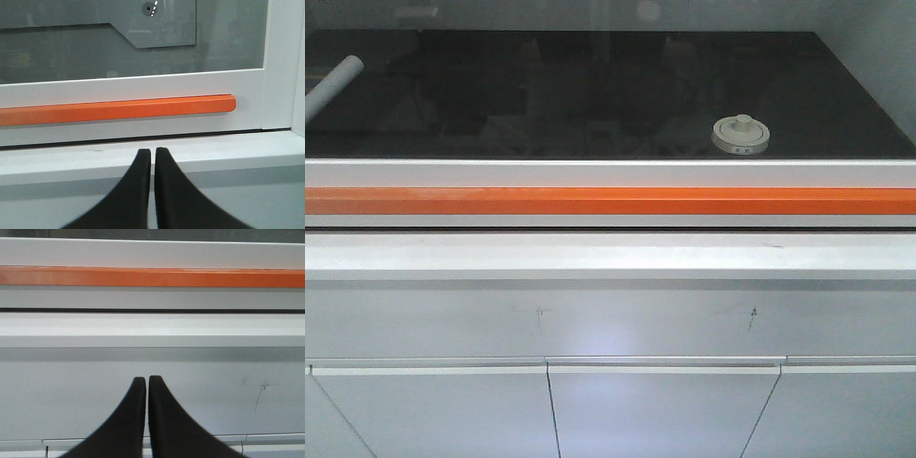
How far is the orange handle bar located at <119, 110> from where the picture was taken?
About 36.7 cm from the camera.
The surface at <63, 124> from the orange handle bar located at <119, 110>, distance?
About 9.5 cm.
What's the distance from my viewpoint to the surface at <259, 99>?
I'd estimate 39.6 cm.
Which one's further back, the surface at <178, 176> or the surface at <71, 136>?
The surface at <71, 136> is farther.
